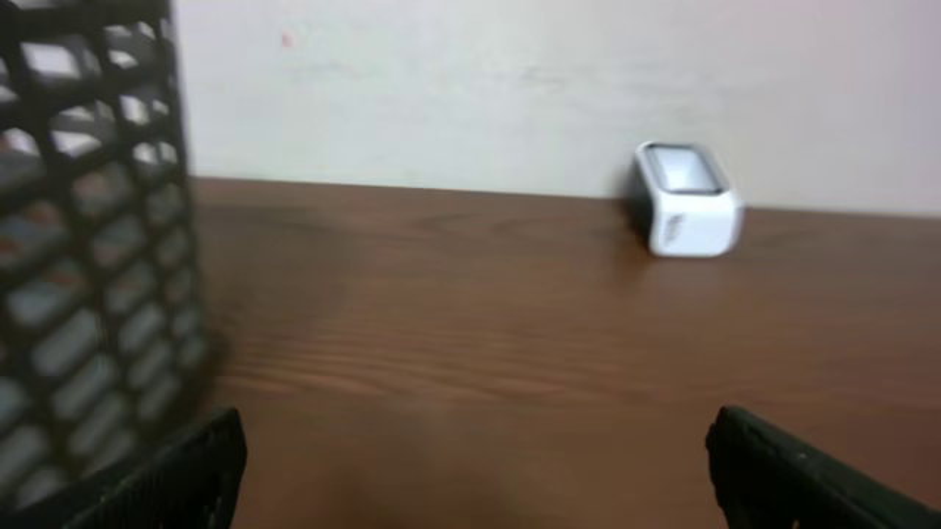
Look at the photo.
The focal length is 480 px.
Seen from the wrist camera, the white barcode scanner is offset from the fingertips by twenty-one centimetres right.
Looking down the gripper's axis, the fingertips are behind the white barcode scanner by thirty-nine centimetres.
